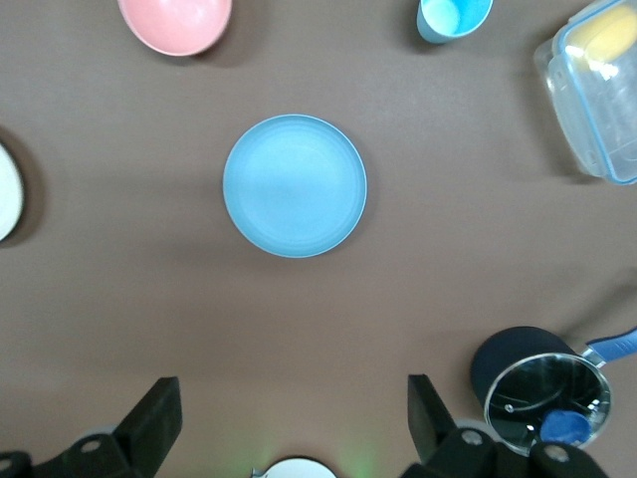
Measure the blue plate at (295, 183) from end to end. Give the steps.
Real size ≈ 19.9 cm
Endpoints: (294, 115), (294, 257)
Apparent size = 257 - 115 = 142 px
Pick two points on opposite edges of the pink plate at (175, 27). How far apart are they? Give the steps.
Real size ≈ 11.3 cm
Endpoints: (130, 27), (224, 27)
Apparent size = 224 - 130 = 94 px
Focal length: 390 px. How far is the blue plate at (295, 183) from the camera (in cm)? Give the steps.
Depth = focal length · real size / apparent size = 390 · 19.9 / 142 = 54.7 cm
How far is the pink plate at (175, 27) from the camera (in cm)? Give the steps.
Depth = focal length · real size / apparent size = 390 · 11.3 / 94 = 46.9 cm
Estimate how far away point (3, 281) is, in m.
0.62
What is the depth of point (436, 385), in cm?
62.2
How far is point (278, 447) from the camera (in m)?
0.67
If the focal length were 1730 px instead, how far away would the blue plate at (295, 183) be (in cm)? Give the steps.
Depth = focal length · real size / apparent size = 1730 · 19.9 / 142 = 242.4 cm
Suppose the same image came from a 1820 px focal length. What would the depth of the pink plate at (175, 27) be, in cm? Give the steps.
Depth = focal length · real size / apparent size = 1820 · 11.3 / 94 = 218.8 cm
